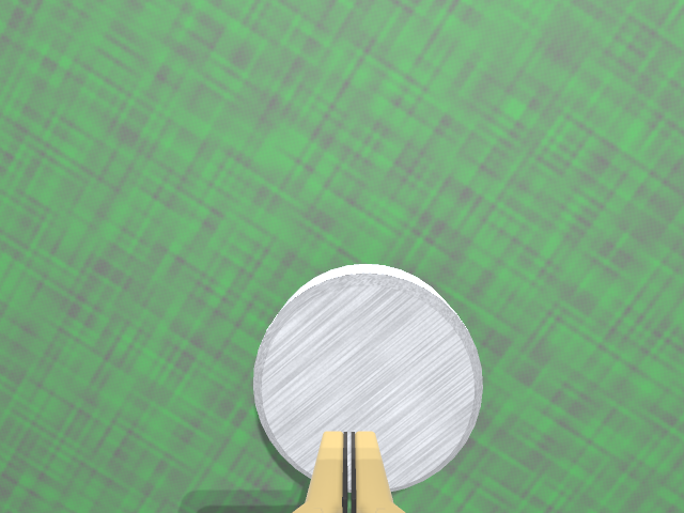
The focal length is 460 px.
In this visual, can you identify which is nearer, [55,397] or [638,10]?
[638,10]

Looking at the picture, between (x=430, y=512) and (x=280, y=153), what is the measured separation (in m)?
0.173

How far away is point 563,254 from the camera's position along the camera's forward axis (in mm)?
191

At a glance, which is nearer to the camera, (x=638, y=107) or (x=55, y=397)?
(x=638, y=107)

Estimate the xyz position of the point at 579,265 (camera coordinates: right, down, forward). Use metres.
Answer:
(0.100, 0.004, 0.191)

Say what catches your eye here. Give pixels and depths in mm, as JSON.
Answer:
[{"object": "can", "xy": [369, 372], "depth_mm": 164}]

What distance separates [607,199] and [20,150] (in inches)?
9.76

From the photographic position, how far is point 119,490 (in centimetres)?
21.1

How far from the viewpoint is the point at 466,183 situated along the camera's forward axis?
0.189 metres

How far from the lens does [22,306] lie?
0.203m

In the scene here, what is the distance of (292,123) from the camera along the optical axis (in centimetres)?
18.9

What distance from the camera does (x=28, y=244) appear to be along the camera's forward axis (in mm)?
200

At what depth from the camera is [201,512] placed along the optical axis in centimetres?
21.1

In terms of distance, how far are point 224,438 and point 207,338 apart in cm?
4.7

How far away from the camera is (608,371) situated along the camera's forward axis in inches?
7.71

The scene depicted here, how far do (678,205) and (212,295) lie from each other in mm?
199

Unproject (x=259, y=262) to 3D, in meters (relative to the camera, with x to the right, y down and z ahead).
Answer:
(-0.036, 0.003, 0.197)
